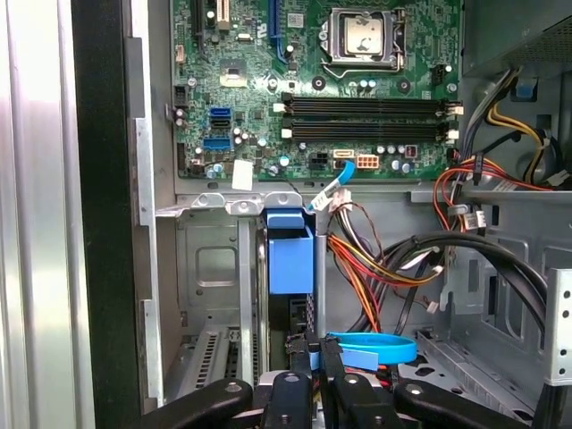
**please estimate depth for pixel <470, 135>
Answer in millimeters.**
309 mm

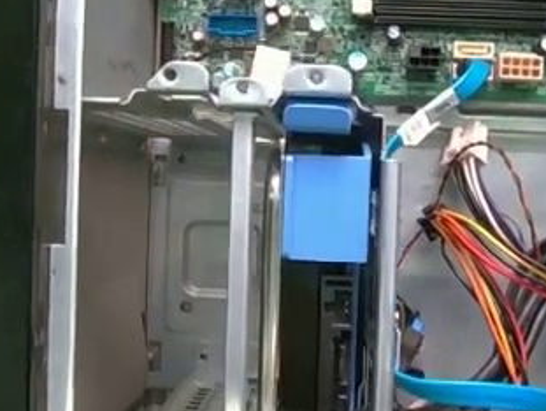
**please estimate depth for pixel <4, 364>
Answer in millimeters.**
165 mm

